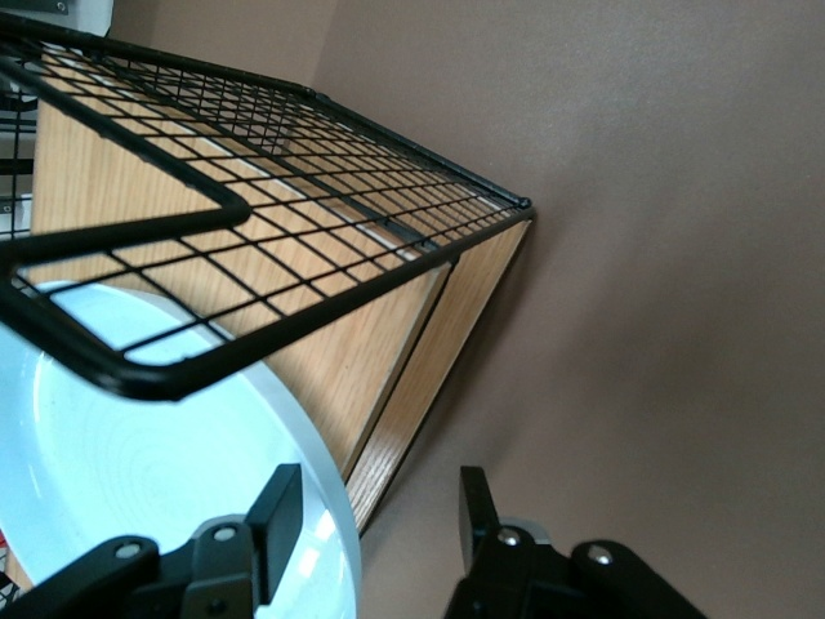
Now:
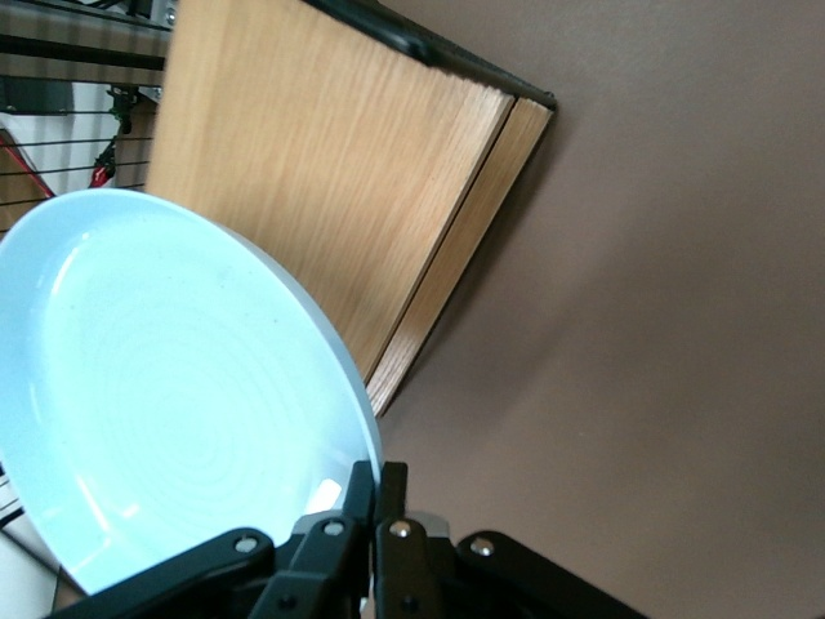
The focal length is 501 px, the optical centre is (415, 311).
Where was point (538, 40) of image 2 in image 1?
[510, 138]
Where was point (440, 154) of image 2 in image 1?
[354, 335]
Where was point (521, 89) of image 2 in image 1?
[462, 245]
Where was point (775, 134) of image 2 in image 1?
[800, 250]
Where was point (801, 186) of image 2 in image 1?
out of view
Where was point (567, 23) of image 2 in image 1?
[543, 120]
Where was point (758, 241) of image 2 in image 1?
[788, 373]
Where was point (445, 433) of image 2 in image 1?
[426, 568]
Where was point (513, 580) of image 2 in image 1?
on the gripper
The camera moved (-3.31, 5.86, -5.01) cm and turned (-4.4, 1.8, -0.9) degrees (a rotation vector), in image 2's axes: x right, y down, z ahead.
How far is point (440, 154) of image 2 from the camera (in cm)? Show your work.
Same point in image 1: (354, 335)
Lens distortion: small
Without the rotation = (354, 335) rotated by (4.4, -1.8, 0.9) degrees = (338, 295)
Parallax in y = 295 - 154 = 141 px
Pixels from centre = 295 - 311 = -16 px
Depth = (focal length × move down - pixels from centre × move ahead) / parallax = (501 × 5.86 - (-16) × (-5.01)) / 141 = (2935.86 - 80.16) / 141 = 2855.7 / 141 = 20.3 cm
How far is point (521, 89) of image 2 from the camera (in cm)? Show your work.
Same point in image 1: (462, 245)
Lens distortion: small
Without the rotation = (462, 245) rotated by (4.4, -1.8, 0.9) degrees = (448, 206)
Parallax in y = 206 - 89 = 117 px
Pixels from centre = 206 - 311 = -105 px
Depth = (focal length × move down - pixels from centre × move ahead) / parallax = (501 × 5.86 - (-105) × (-5.01)) / 117 = (2935.86 - 526.05) / 117 = 2409.81 / 117 = 20.6 cm
